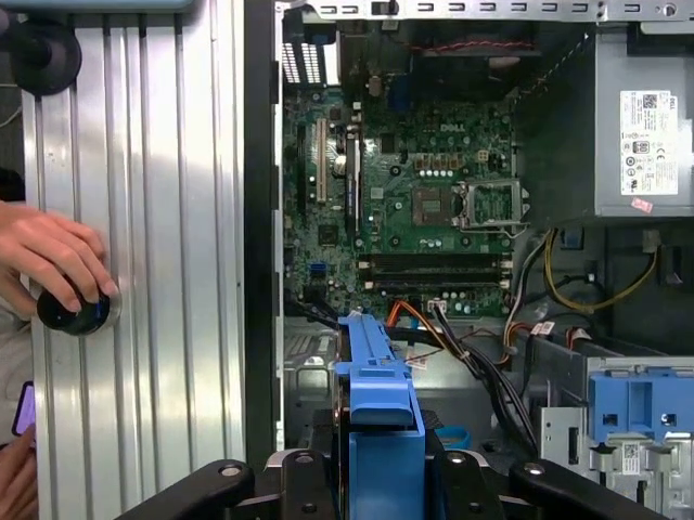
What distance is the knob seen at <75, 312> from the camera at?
Roughly 425mm.
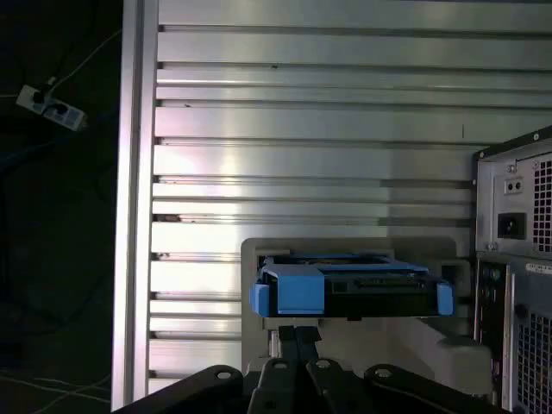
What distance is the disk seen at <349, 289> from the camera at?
Roughly 196mm.
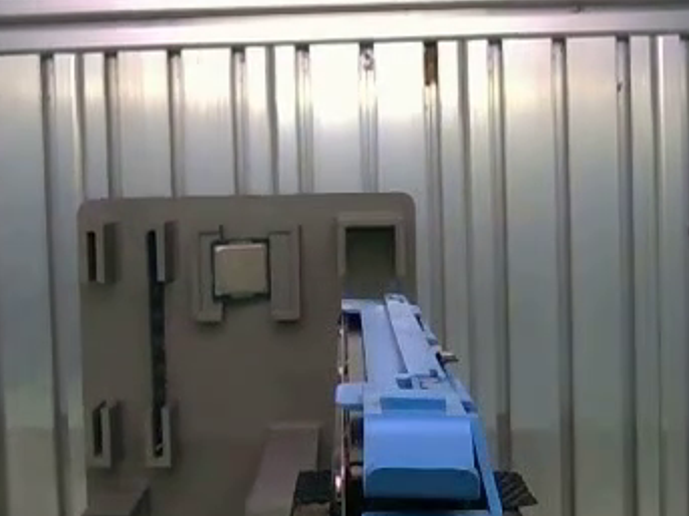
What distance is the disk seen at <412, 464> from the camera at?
Roughly 127mm.
